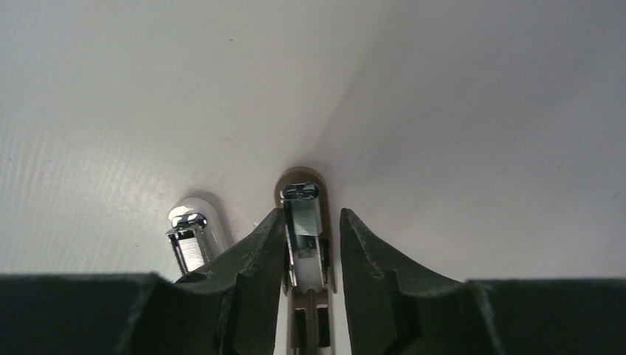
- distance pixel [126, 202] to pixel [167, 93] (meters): 0.066
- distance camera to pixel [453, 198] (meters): 0.166
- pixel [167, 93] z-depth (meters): 0.155
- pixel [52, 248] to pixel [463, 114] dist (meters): 0.241
